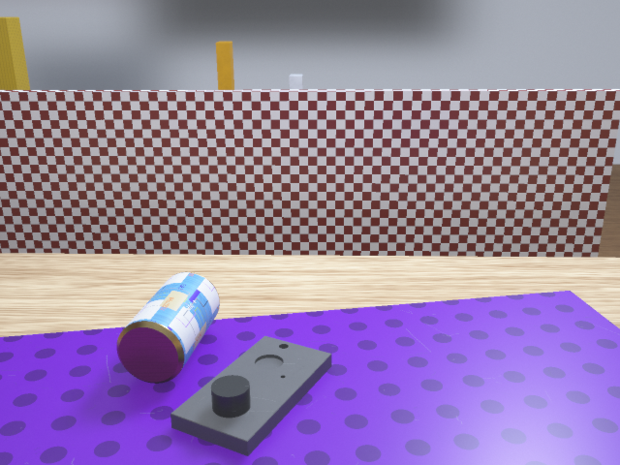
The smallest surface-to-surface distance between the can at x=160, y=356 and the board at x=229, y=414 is 3.1 cm.
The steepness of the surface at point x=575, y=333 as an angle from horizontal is 0 deg.
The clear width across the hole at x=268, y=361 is 2.8 cm.
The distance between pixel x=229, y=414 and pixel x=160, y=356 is 9.9 cm.
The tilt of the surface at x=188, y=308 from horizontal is 43 deg.
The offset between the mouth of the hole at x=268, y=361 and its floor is 0.4 cm.
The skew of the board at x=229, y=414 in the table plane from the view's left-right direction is 62 deg.
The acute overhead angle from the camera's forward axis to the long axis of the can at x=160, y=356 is 9 deg.
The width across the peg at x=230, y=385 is 3.3 cm.
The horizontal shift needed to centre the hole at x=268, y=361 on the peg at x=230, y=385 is 7.6 cm.
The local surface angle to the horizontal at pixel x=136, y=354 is 90 deg.
